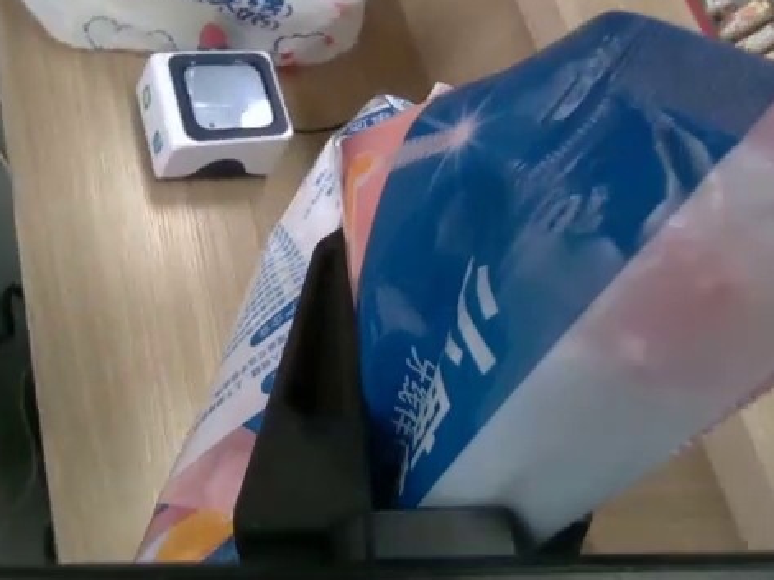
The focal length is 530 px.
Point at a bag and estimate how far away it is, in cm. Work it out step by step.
Location: (288, 22)
Opposite edges: (45, 27), (359, 27)
Size in the image = 359 − 45 = 314 px
Physical size ≈ 28.7 cm
Distance = focal length × physical size ÷ size in the image = 530 × 28.7 ÷ 314 = 48.4 cm
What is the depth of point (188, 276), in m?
0.447
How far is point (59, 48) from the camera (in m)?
0.461
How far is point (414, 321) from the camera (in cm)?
7.0
